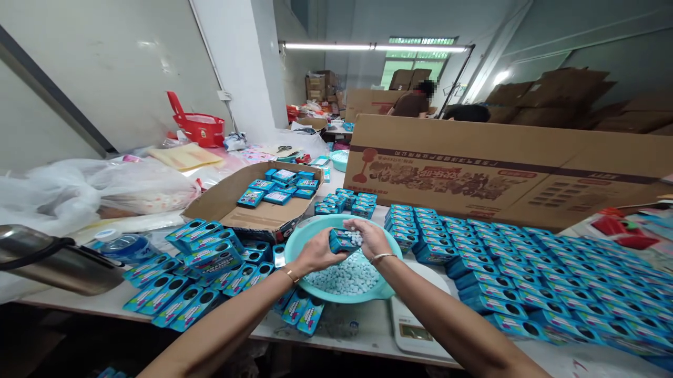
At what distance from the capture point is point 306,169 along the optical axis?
906 mm

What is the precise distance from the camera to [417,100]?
1.950 meters

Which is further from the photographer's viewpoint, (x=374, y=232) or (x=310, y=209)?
(x=310, y=209)

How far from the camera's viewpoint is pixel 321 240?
38.2cm

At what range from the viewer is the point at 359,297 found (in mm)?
350

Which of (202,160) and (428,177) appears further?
(202,160)

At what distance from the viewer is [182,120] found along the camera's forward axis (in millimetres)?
929

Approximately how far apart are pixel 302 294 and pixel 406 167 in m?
0.625

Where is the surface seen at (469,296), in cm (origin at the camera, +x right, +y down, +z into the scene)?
(36.2, 37.1, 43.2)

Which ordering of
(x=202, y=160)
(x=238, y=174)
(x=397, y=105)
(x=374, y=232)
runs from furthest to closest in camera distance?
(x=397, y=105) > (x=202, y=160) > (x=238, y=174) > (x=374, y=232)

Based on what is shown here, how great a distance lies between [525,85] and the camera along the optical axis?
8.141 ft

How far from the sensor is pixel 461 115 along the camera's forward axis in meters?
1.055

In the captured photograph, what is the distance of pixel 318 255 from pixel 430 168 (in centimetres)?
57.1

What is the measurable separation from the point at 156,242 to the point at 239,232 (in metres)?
0.362

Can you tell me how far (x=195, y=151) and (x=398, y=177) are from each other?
44.35 inches

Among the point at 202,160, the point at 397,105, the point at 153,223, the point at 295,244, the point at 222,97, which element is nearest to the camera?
the point at 295,244

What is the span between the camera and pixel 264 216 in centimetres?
70.8

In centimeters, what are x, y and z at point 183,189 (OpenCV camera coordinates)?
(-63.5, -0.3, 71.1)

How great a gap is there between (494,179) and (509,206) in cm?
21.3

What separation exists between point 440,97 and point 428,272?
304.82 inches

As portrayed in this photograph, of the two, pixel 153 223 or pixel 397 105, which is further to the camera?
pixel 397 105

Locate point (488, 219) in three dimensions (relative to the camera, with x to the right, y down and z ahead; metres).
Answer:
(0.719, 0.179, 0.754)

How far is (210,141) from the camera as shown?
3.321 ft
